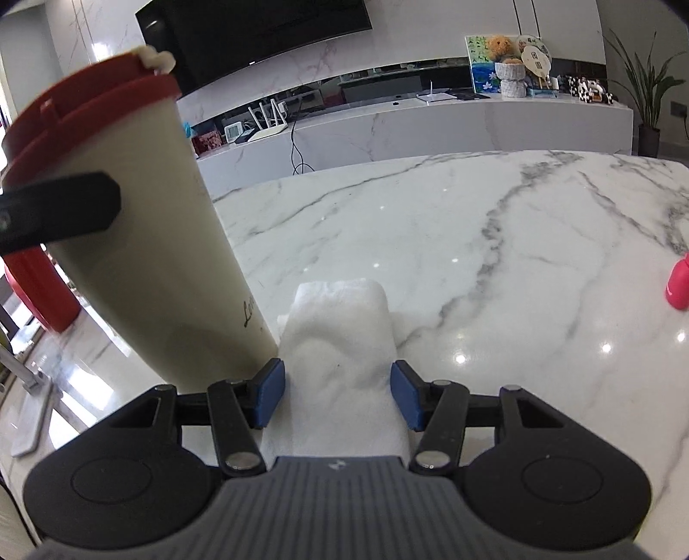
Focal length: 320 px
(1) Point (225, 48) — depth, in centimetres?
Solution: 114.6 cm
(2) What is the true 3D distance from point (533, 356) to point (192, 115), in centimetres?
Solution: 193.0 cm
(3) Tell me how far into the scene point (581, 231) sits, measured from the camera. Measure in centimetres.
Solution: 19.8 cm
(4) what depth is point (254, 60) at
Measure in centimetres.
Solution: 118.4 cm
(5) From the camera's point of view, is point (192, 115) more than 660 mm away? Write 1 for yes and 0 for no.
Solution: 1
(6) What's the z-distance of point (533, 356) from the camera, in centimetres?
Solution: 13.9 cm
